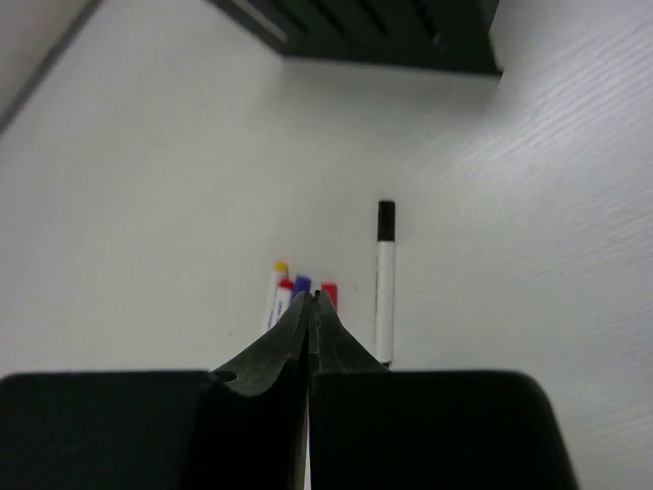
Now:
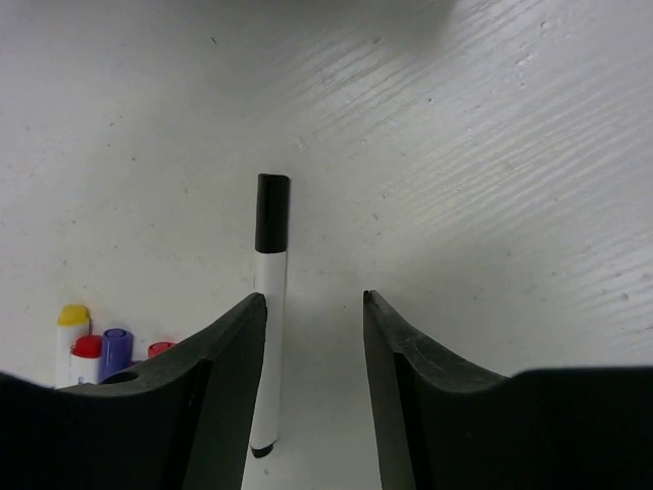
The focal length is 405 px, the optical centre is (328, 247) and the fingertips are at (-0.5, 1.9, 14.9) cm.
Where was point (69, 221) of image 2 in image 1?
[283, 218]
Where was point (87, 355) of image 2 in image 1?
[285, 288]
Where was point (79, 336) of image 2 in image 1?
[281, 278]
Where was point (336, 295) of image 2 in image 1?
[424, 263]
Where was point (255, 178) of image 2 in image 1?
[378, 202]
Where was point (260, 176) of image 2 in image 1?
[379, 202]
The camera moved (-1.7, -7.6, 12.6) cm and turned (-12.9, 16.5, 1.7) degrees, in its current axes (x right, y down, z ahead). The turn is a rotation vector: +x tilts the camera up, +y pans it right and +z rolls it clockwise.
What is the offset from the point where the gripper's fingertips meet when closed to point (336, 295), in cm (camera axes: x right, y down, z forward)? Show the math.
In image 1: (424, 263)
Lens distortion: small
Corrected for the turn = (424, 263) rotated by (12.9, -16.5, -1.7) degrees = (305, 170)
Parallax in y = 170 - 295 = -125 px
Pixels from centre = 170 - 247 = -77 px
Depth = (focal length * move down - pixels from centre * move ahead) / parallax = (405 * (-7.6) - (-77) * 12.6) / (-125) = (-3078 - (-970.2)) / (-125) = -2107.8 / (-125) = 16.9 cm
Right of the camera = (x - centre x) * depth / focal length = (336 - 328) * 16.9 / 405 = 0.3 cm
Down from the camera = (y - centre y) * depth / focal length = (295 - 247) * 16.9 / 405 = 2.0 cm
From the fingertips = (right, down, depth) - fingertips = (0.3, 2.0, 16.9) - (-0.5, 1.9, 14.9) = (0.8, 0.1, 2.0) cm
Would the fingertips close on that exact spot? maybe
